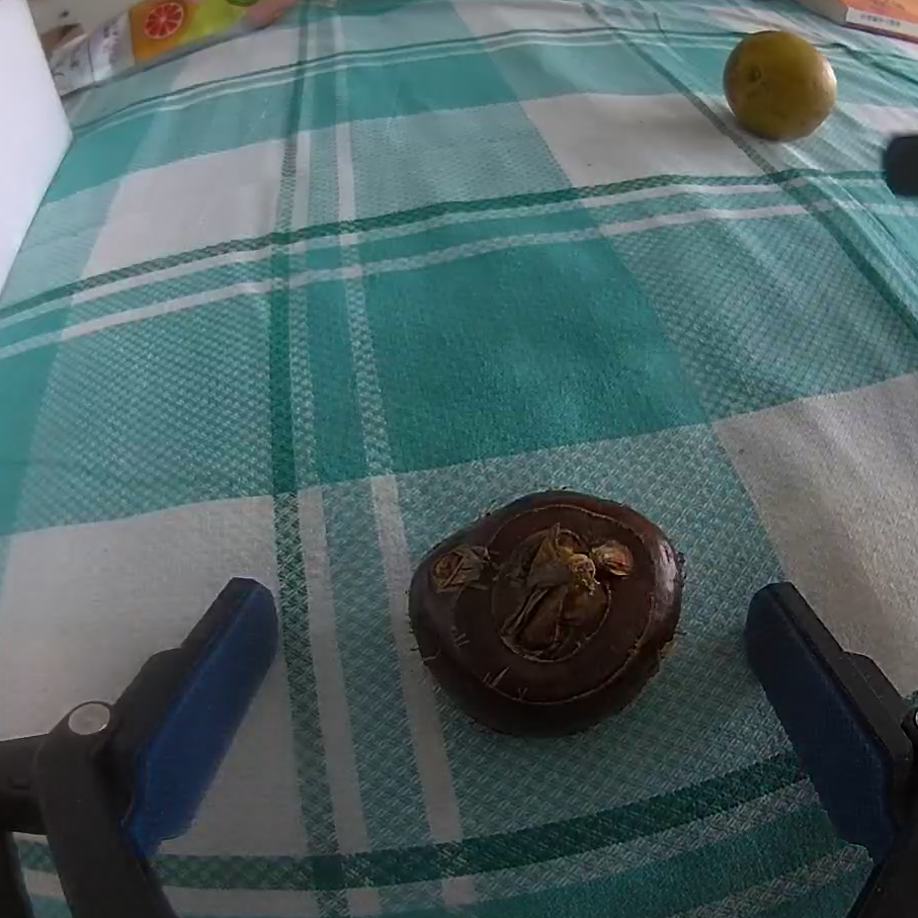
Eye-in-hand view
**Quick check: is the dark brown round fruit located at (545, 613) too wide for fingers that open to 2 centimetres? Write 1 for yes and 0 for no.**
1

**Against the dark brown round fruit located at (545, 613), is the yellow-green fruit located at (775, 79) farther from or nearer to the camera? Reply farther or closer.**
Farther

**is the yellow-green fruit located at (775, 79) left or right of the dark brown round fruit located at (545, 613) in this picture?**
Right

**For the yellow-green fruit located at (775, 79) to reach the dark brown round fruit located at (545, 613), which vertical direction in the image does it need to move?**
Down

